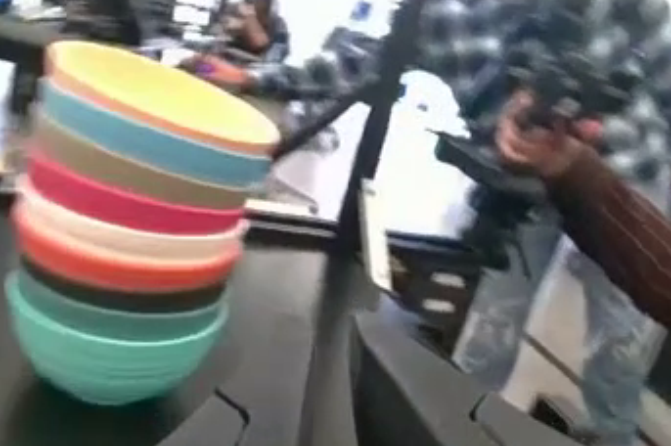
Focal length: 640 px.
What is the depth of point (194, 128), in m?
0.35
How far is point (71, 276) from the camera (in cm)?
37.6
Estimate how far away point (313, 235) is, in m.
0.87
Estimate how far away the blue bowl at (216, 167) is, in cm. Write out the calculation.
Actual size: about 13.5 cm
Opposite edges: (43, 103), (261, 181)
Size in the image = sqrt((261 - 43)^2 + (181 - 103)^2) = 232 px
Distance = focal length * actual size / size in the image = 640 * 13.5 / 232 = 37.2 cm
